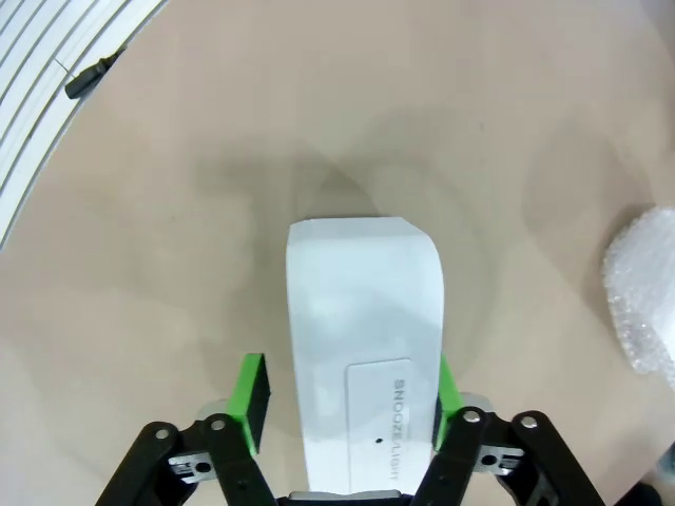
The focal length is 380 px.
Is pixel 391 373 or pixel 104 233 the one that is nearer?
pixel 391 373

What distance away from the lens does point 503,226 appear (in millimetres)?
187

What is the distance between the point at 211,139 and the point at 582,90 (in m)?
0.200

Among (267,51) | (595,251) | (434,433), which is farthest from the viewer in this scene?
(595,251)

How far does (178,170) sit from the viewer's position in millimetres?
162

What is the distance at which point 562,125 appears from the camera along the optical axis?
0.576 feet

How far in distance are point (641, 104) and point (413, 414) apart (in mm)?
234

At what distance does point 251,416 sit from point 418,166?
0.424ft

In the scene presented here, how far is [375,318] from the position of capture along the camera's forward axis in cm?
11.5

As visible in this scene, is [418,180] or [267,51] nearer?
[267,51]

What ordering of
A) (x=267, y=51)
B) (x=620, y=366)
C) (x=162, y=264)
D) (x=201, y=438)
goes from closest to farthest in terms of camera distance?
(x=201, y=438) → (x=267, y=51) → (x=162, y=264) → (x=620, y=366)

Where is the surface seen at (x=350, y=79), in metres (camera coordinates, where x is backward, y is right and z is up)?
(-0.160, 0.006, 0.082)

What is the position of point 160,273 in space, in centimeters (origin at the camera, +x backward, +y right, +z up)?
(-17.4, -8.6, -0.6)

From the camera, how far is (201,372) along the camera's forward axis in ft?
0.625

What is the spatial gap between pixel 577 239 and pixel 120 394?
280 millimetres

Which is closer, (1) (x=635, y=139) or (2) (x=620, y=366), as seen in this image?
(1) (x=635, y=139)

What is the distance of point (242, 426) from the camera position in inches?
4.33

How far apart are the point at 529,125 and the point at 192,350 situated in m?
0.210

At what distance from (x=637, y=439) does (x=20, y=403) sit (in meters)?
0.524

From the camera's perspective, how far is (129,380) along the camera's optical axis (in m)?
0.187

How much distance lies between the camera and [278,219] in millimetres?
174

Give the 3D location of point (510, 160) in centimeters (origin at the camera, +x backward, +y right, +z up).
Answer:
(-17.8, 8.8, 5.1)

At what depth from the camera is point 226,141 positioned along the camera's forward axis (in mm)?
162
